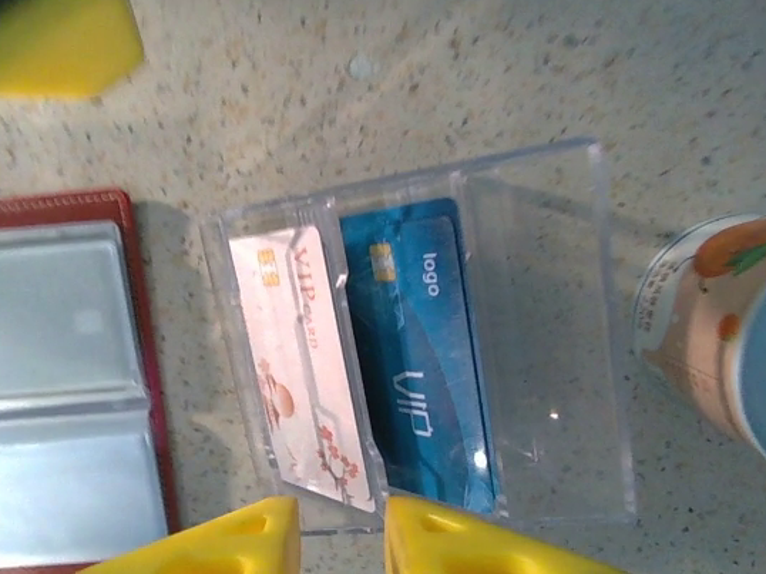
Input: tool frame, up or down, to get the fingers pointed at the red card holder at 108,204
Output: It's up.
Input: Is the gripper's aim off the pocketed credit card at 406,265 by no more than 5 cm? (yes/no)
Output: yes
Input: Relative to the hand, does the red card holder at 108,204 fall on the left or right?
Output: Left.
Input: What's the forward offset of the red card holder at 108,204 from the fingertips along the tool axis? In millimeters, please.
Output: 127 mm more.
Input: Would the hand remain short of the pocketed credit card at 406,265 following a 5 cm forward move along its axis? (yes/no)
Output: yes
